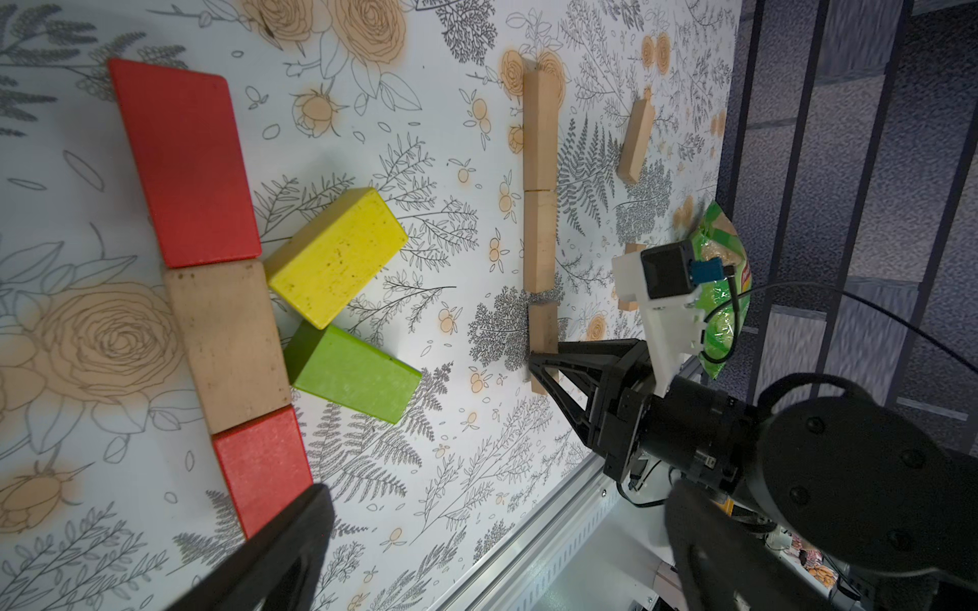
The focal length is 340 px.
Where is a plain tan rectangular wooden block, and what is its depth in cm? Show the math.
Position in the image: (219, 294)
Opposite edges: (211, 264), (252, 418)
Span in pixels = √((252 - 211)² + (418 - 264)²) = 159 px
Real span ≈ 5.9 cm
Distance = focal length × real span / span in pixels = 340 × 5.9 / 159 = 12.6 cm
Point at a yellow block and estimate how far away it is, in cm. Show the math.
Position in the image: (324, 266)
Opposite edges: (287, 302), (385, 203)
Span in pixels = √((385 - 287)² + (302 - 203)²) = 139 px
Real span ≈ 5.9 cm
Distance = focal length × real span / span in pixels = 340 × 5.9 / 139 = 14.4 cm
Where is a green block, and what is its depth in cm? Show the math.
Position in the image: (337, 367)
Opposite edges: (289, 343), (406, 405)
Span in pixels = √((406 - 289)² + (405 - 343)²) = 132 px
Real span ≈ 6.5 cm
Distance = focal length × real span / span in pixels = 340 × 6.5 / 132 = 16.7 cm
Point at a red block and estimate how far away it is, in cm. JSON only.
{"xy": [178, 113], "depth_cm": 10.9}
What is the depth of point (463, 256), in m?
0.238
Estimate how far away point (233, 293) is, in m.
0.126
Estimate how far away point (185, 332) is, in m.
0.119
